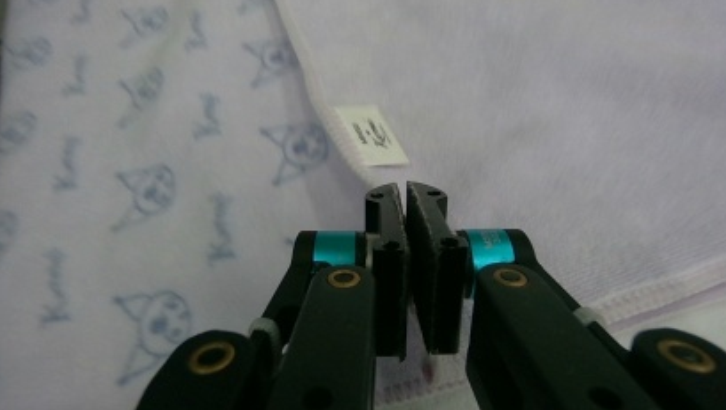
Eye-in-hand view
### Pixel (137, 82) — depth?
Its depth is about 16.9 centimetres.

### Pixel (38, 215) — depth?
Its depth is about 14.2 centimetres.

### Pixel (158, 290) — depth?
Its depth is about 12.4 centimetres.

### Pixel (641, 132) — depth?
Its depth is about 13.7 centimetres.

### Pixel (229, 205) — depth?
Its depth is about 13.7 centimetres.

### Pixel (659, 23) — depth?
Its depth is about 15.7 centimetres.

